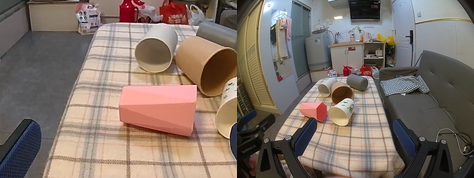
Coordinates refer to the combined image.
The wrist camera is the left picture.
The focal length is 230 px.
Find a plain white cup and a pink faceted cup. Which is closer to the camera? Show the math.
Plain white cup: pixel (157, 47), depth ≈ 42.1 cm
Pink faceted cup: pixel (158, 110), depth ≈ 27.1 cm
Compare the depths: 27.1 < 42.1
Answer: pink faceted cup
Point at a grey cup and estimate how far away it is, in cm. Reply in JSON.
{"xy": [220, 37], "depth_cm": 47.0}
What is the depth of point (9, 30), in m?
1.616
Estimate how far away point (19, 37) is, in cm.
177.8
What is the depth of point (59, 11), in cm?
189.3
